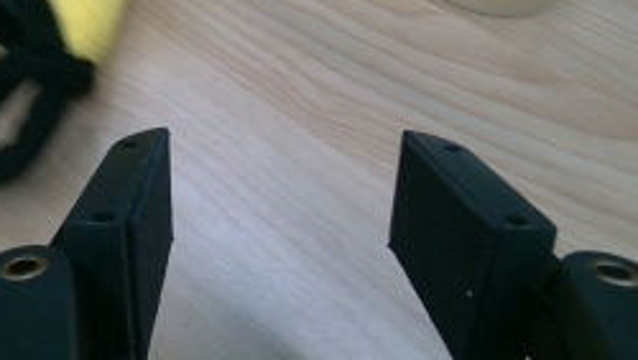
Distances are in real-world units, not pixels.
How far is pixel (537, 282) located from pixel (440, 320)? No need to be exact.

Roughly 2 centimeters in a straight line.

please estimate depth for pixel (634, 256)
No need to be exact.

That's 17 centimeters.

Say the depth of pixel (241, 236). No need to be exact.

Roughly 15 centimeters.

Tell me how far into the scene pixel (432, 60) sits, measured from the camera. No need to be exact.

About 20 centimeters.

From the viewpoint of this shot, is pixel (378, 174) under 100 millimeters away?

Nope.

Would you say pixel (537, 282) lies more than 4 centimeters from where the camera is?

Yep.

